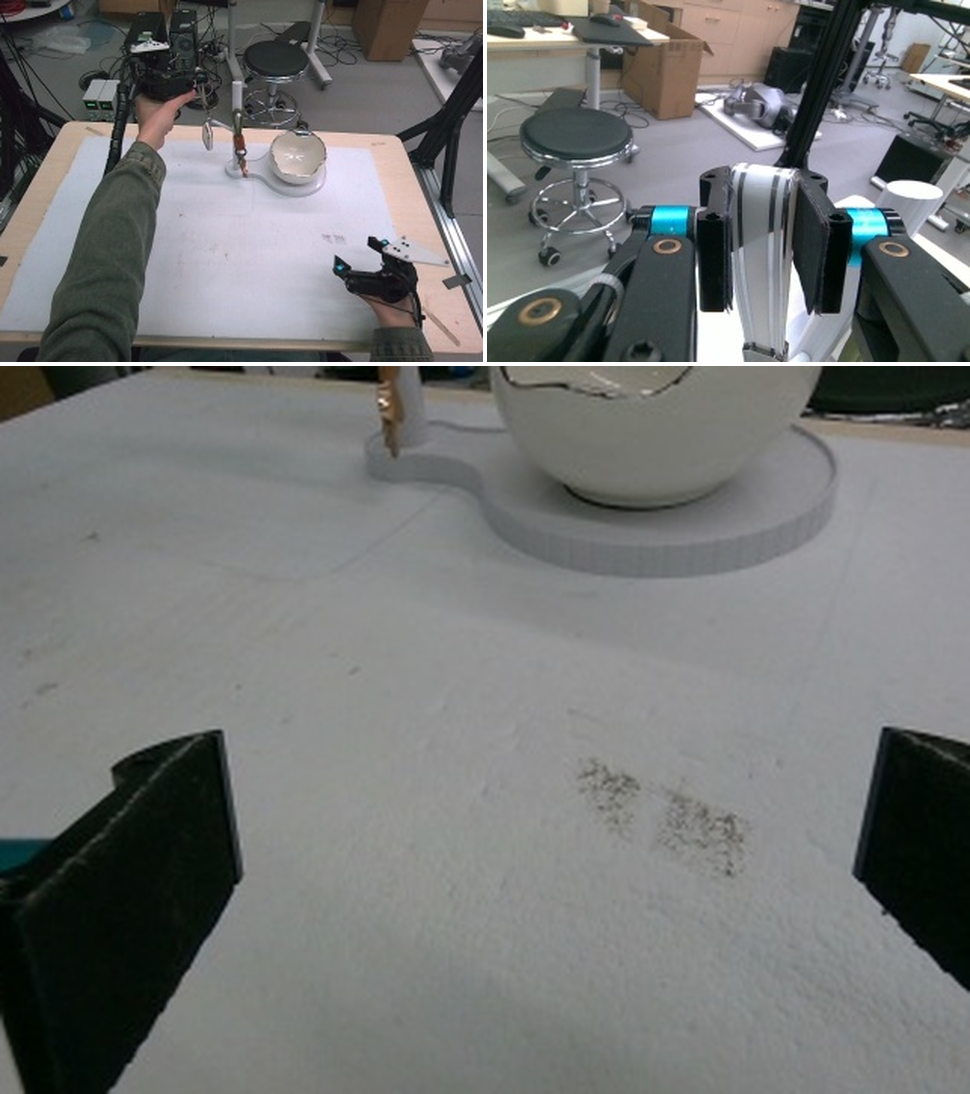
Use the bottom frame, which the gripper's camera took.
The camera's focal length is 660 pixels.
The actual distance between pixel (52, 422) and the white bowl seen at (653, 428) is close to 0.544 m.
From the lens, the white bowl seen at (653, 428) is about 0.244 m away.
Subtracting the depth of pixel (173, 773) from that of pixel (425, 618) gives 0.194 m.
